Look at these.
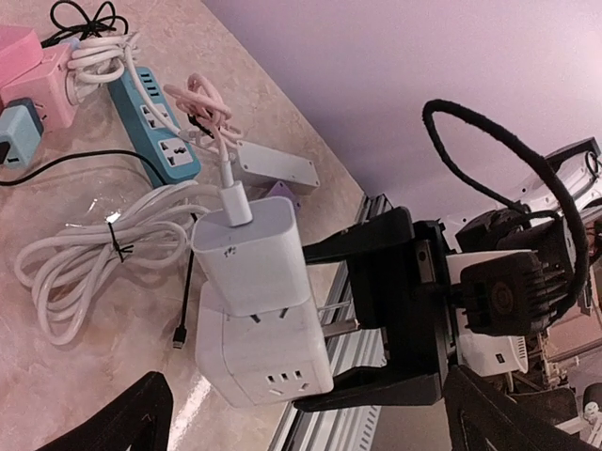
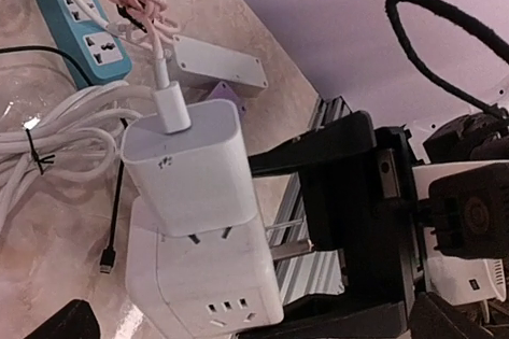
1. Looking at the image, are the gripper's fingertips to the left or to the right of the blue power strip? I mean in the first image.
Right.
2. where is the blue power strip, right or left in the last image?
Left.
